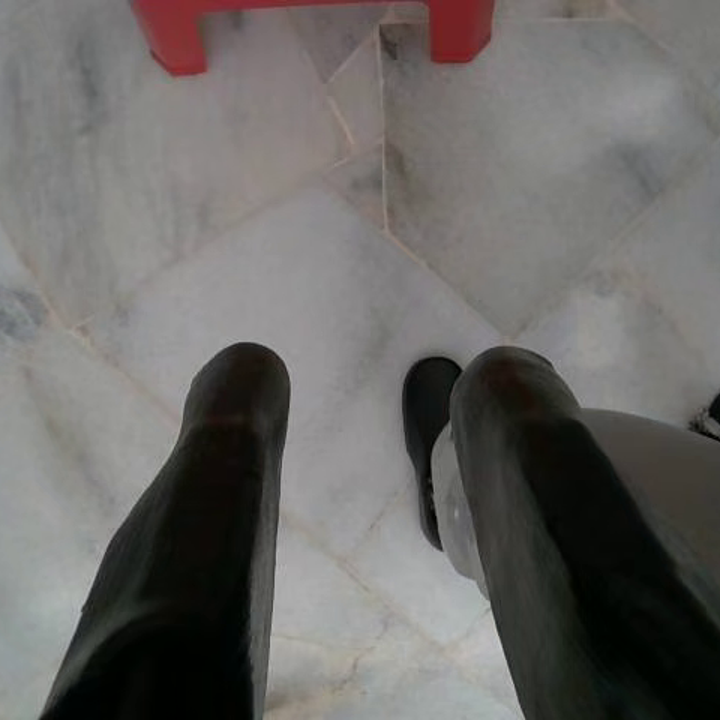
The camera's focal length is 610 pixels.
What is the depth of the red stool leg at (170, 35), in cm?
58.6
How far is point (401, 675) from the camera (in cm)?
64.6
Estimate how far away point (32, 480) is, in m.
0.669
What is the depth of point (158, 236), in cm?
64.3
